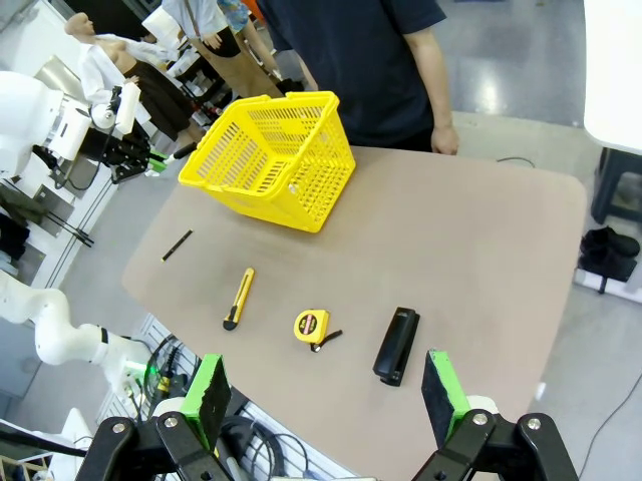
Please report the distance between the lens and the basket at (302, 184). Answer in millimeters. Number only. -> 651
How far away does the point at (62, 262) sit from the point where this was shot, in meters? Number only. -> 3.612
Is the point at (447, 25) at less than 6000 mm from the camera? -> Yes.
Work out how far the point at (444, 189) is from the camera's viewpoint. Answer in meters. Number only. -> 0.659
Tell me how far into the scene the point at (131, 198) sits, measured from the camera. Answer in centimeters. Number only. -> 353.5
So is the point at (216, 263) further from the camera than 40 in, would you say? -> No.
